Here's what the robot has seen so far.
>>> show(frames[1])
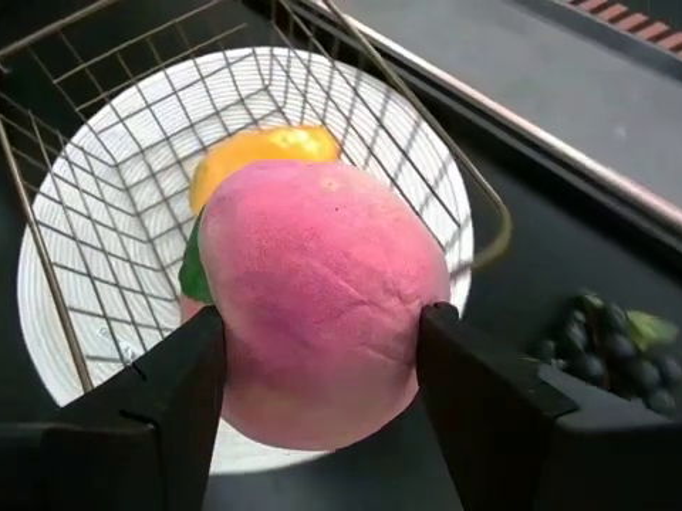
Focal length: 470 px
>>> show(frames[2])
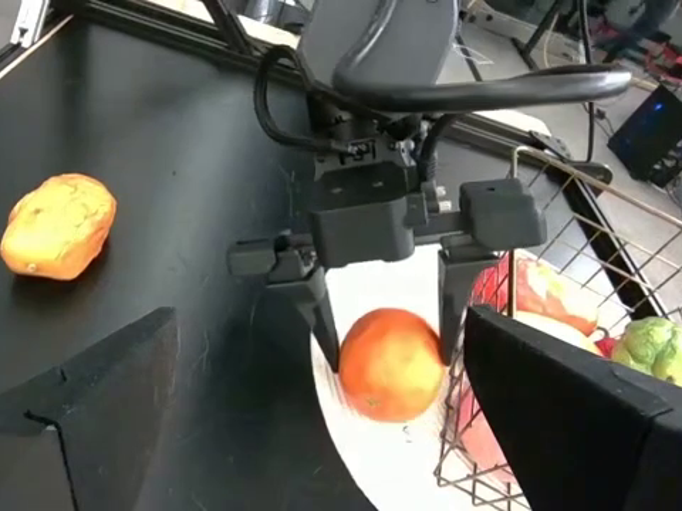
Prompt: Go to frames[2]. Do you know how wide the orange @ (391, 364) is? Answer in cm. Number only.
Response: 6.5

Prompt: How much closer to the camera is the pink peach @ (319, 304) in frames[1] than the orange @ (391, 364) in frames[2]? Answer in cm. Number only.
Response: 18.3

